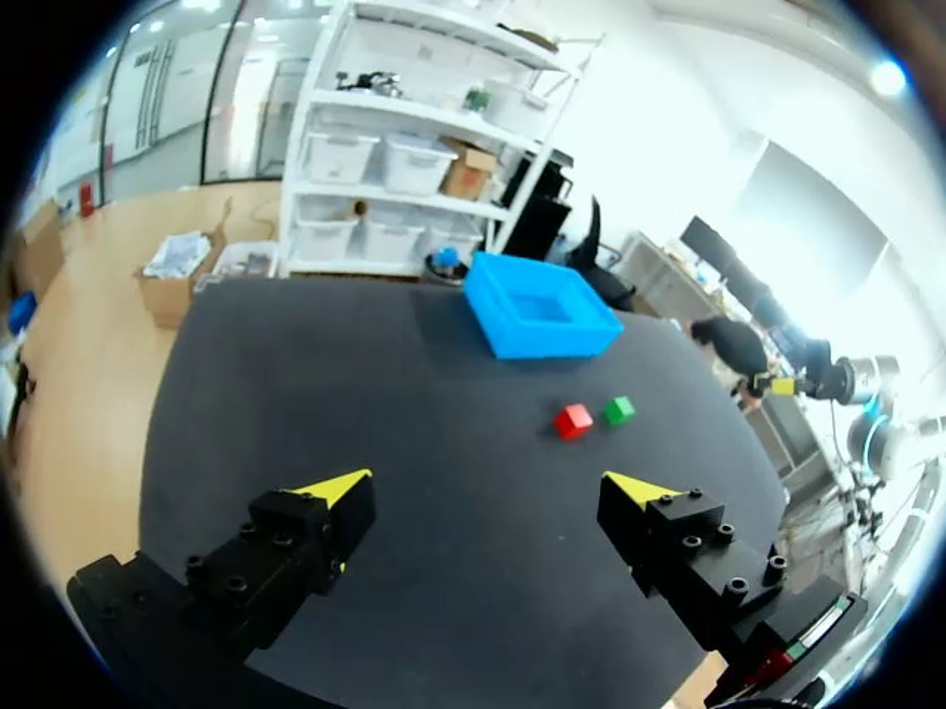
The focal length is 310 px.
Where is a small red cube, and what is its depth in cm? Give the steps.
Location: (572, 421)
Edge pixels: (556, 429), (588, 413)
Size in pixels = √((588 − 556)² + (429 − 413)²) = 36 px
Physical size ≈ 4.4 cm
Depth = focal length × physical size / size in pixels = 310 × 4.4 / 36 = 37.9 cm
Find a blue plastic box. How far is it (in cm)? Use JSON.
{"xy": [537, 309], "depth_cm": 55.6}
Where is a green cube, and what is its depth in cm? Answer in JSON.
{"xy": [618, 412], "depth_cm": 41.0}
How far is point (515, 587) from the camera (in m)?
0.221
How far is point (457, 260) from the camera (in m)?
1.536
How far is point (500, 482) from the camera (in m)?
0.292
